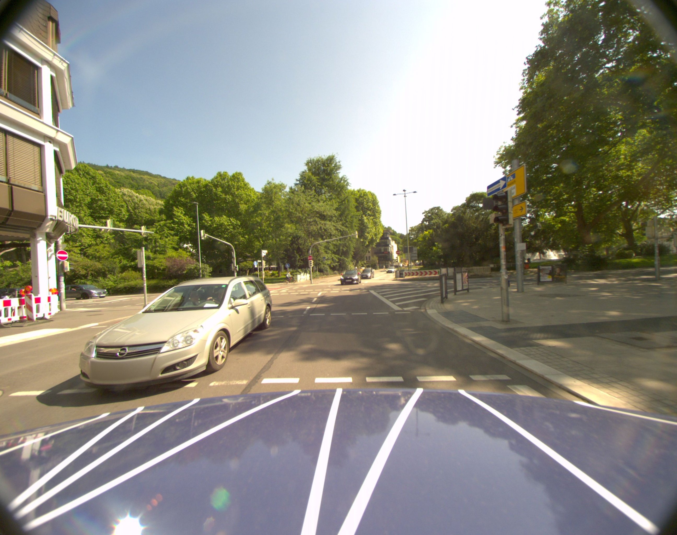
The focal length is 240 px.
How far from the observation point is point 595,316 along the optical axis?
20.8 ft

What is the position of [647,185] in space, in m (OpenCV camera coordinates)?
(33.46, -9.23, 25.87)

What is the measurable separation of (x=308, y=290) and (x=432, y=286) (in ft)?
31.2

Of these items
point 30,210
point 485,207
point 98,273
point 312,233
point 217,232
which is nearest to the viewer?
point 485,207

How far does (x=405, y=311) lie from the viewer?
8.92m

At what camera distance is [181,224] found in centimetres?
6575

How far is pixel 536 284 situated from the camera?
51.7 ft

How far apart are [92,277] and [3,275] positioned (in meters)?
11.3

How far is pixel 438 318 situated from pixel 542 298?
5.39m

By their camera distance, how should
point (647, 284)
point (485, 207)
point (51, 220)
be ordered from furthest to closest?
point (647, 284) > point (51, 220) > point (485, 207)

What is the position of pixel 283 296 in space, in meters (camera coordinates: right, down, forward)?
(-3.73, 1.75, 15.83)

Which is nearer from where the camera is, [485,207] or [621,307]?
[485,207]

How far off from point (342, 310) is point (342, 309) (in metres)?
0.70

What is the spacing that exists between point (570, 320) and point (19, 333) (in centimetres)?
1738

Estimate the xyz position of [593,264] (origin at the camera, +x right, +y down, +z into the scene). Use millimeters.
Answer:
(25066, -552, 23499)

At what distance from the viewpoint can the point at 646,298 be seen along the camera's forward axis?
26.6 feet

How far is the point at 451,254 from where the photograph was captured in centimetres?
3362

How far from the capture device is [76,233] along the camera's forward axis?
12.2 metres

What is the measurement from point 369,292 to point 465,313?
790cm

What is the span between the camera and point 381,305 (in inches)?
407

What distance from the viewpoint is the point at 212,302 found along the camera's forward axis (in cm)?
585

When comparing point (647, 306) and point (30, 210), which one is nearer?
point (647, 306)

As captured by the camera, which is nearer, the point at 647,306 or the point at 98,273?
the point at 647,306
